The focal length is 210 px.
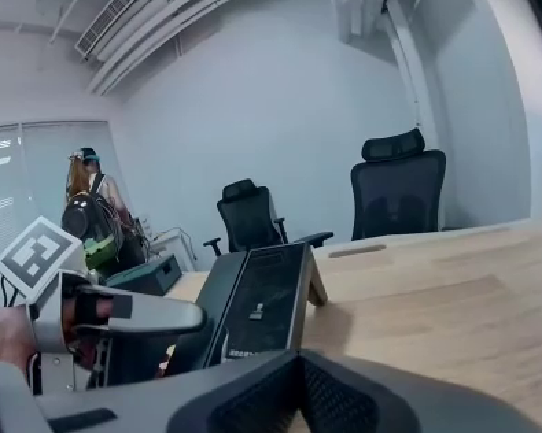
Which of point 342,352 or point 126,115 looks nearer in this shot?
point 342,352

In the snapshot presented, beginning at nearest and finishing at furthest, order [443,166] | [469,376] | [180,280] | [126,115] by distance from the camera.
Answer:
1. [469,376]
2. [180,280]
3. [443,166]
4. [126,115]

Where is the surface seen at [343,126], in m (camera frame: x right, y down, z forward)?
(0.566, -0.740, 1.569)

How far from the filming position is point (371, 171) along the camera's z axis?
1040 millimetres

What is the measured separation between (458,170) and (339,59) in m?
1.257

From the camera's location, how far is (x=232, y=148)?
1917 mm

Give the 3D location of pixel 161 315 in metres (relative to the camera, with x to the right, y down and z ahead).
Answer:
(-0.085, 0.072, 0.138)

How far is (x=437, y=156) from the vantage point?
2.590ft

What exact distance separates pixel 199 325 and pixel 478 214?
1.456m

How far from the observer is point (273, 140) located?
5.844 feet

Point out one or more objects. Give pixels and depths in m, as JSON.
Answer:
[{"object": "phone", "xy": [260, 300], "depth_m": 0.171}]

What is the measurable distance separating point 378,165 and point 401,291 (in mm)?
972

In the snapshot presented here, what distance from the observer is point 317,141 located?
5.456ft

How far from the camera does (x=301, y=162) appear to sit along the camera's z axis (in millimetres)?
1745

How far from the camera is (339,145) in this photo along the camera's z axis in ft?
5.287

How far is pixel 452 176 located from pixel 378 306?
4.961 ft

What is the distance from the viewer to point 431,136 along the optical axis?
1001 mm

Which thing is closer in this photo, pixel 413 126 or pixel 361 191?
pixel 361 191
